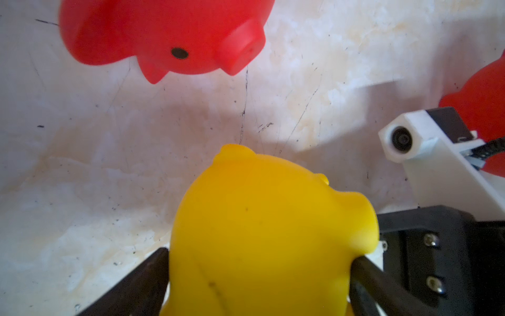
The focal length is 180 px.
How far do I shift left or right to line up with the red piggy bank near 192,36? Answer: 0.027 meters to the left
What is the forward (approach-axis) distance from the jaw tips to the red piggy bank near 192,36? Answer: 0.029 meters
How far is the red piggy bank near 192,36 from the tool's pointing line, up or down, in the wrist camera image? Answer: 0.097 meters up
